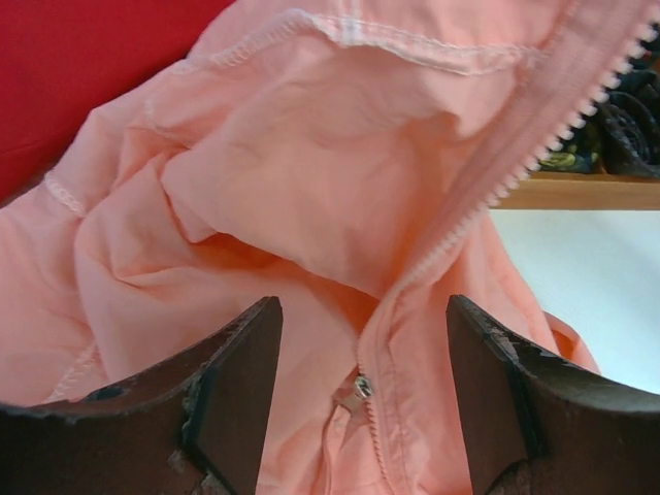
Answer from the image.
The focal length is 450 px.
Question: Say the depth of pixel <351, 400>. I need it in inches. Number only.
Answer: 8.9

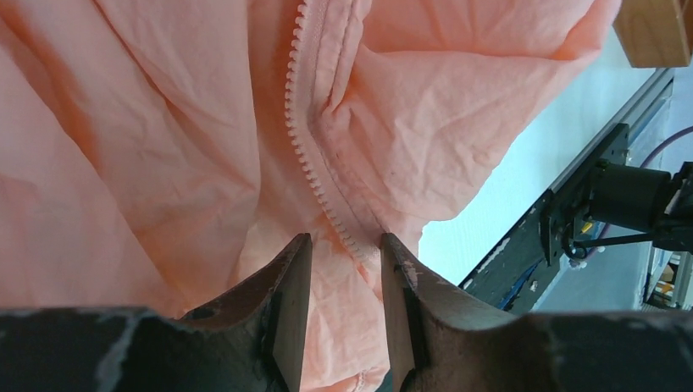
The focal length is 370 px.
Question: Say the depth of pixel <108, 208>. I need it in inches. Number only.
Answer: 3.9

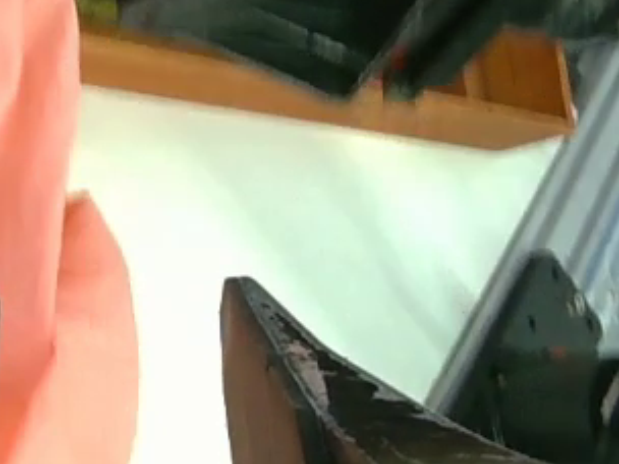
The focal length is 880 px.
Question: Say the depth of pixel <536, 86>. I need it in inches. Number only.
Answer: 20.4

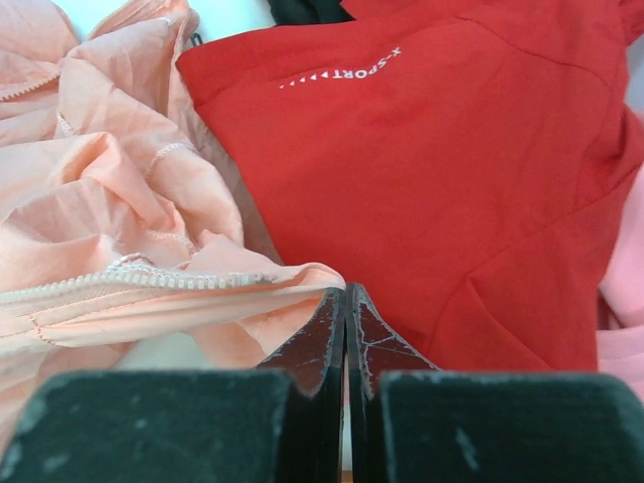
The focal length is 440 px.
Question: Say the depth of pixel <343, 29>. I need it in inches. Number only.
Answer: 13.4

